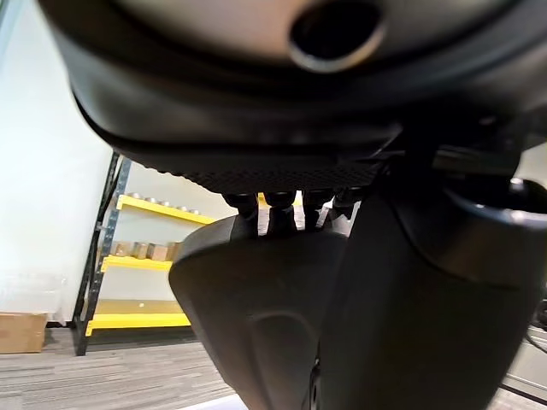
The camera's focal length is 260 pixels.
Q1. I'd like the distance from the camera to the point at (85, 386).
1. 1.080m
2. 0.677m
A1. 1. 1.080m

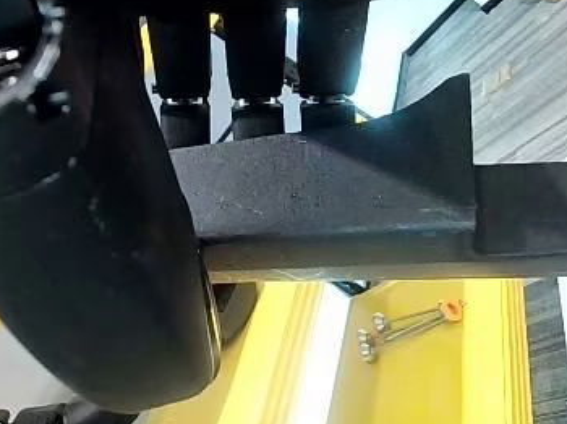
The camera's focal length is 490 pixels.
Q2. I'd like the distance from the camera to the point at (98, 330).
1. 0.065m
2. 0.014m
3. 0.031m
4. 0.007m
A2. 1. 0.065m

